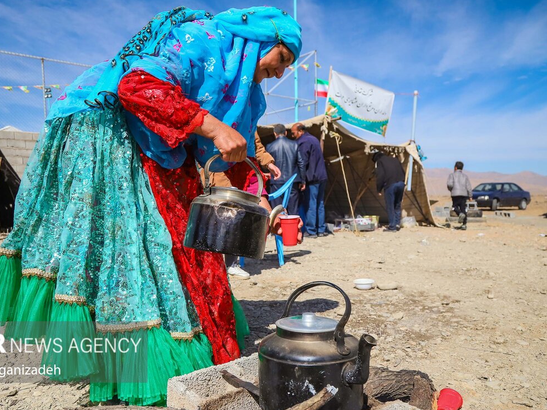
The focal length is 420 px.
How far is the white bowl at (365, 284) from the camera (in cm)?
420.3
